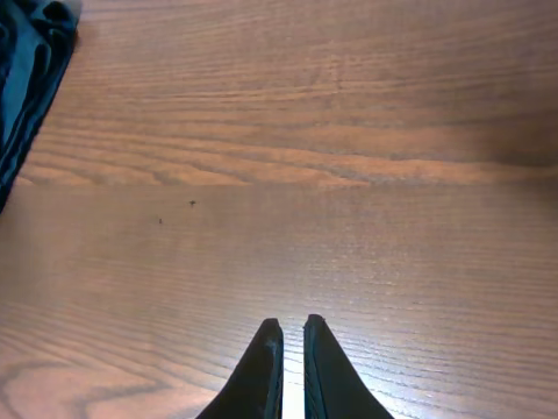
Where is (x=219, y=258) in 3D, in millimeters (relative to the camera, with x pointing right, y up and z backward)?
(-52, -43, -334)

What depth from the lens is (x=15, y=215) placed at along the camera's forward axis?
1.427ft

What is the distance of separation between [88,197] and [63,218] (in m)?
0.039

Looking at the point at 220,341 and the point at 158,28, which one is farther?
the point at 158,28

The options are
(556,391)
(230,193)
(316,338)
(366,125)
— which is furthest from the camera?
(230,193)

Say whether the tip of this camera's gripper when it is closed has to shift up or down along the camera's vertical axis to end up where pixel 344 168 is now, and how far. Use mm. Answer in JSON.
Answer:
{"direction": "up", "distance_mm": 68}

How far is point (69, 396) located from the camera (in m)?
0.369

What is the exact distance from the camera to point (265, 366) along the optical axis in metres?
0.068

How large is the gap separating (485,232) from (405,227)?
5.5 centimetres

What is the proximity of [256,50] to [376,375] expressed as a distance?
297 millimetres

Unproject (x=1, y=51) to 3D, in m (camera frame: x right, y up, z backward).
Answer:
(-0.301, 0.171, -0.415)

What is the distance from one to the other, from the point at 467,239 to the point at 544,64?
138mm

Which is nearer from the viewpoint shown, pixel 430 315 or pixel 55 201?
pixel 430 315

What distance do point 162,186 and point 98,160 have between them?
0.091 meters

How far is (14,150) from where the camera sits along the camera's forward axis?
43.2 cm

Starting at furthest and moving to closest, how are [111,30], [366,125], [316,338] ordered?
[111,30]
[366,125]
[316,338]

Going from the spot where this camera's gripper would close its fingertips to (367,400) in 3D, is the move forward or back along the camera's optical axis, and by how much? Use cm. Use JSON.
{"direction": "back", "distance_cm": 3.8}

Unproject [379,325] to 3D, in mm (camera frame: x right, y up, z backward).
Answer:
(75, -86, -278)

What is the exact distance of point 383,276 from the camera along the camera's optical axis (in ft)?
0.927

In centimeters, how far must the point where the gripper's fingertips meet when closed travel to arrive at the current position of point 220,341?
24.5

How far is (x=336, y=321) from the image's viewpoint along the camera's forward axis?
28.9 cm

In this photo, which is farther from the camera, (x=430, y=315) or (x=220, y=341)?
(x=220, y=341)

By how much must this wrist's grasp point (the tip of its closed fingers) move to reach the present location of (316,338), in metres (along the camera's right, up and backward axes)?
(0.005, 0.008, 0.017)

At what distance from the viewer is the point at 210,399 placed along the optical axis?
317 millimetres

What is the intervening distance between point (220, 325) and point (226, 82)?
0.732 feet

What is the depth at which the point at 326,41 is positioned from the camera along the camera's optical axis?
0.329 meters

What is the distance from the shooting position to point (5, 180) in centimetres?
43.3
